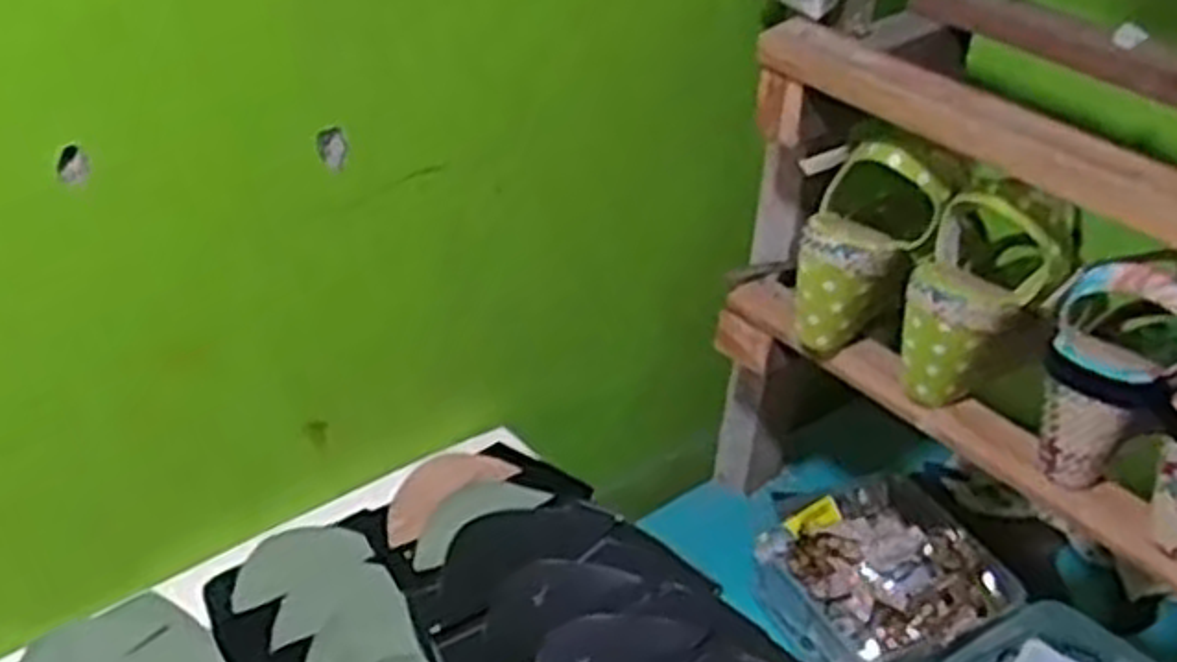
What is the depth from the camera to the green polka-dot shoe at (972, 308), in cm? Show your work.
Opposite edges: (1019, 207), (920, 405)
True size parallel to the image plane ≈ 13.9 cm
Size in pixels = √((1019 − 920)² + (405 − 207)²) = 221 px
Focal length ≈ 1220 px
Depth = focal length × true size ÷ size in pixels = 1220 × 13.9 ÷ 221 = 76.7 cm
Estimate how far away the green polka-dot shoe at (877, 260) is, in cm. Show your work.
Opposite edges: (910, 151), (802, 347)
True size parallel to the image plane ≈ 14.8 cm
Size in pixels = √((910 − 802)² + (347 − 151)²) = 224 px
Depth = focal length × true size ÷ size in pixels = 1220 × 14.8 ÷ 224 = 80.6 cm
